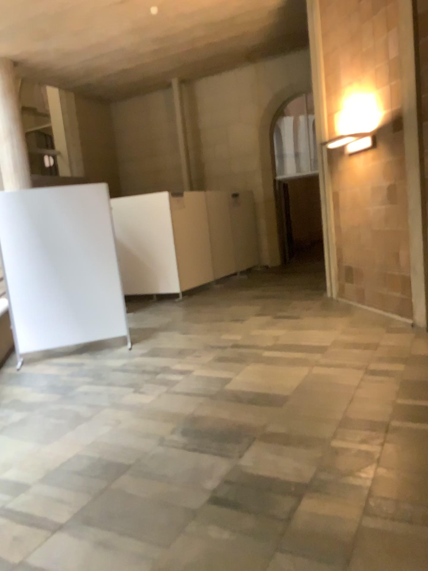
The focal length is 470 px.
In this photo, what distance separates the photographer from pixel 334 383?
3.78m

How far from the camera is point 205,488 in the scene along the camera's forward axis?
251 centimetres

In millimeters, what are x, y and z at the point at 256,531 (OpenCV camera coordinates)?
(191, 1136, 2143)

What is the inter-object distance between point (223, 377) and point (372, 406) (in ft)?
4.45

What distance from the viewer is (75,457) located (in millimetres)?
2994

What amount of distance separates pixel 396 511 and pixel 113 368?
3.20 m

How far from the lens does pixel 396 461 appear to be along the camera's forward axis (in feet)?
8.43

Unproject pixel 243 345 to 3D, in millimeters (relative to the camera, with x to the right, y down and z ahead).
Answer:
(299, 658, 4953)

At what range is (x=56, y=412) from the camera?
3.77m

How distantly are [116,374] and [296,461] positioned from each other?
7.72 feet

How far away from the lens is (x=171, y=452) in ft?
9.60

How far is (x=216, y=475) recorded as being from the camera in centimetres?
262

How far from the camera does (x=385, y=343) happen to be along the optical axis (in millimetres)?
4574

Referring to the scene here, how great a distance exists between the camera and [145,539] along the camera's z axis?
2.15 metres

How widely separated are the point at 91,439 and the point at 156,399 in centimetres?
72

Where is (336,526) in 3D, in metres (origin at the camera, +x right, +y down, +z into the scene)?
(0.55, 1.10, 2.12)
